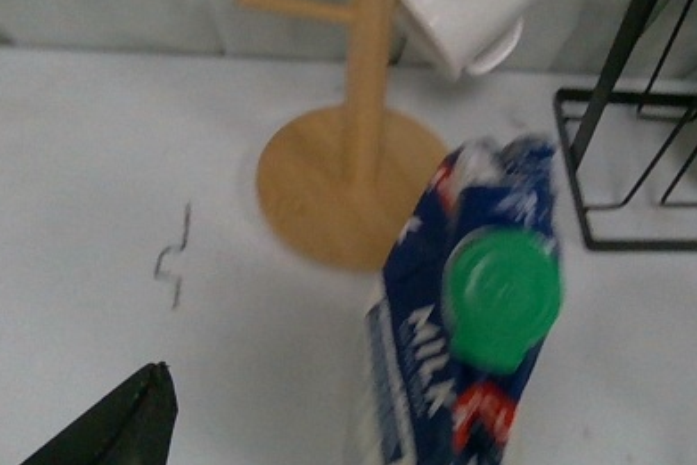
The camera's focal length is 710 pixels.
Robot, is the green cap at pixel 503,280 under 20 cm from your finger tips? Yep
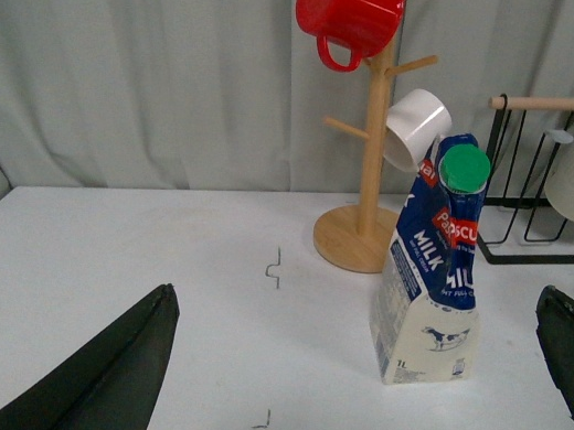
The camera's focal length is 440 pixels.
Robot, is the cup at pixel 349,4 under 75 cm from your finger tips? Yep
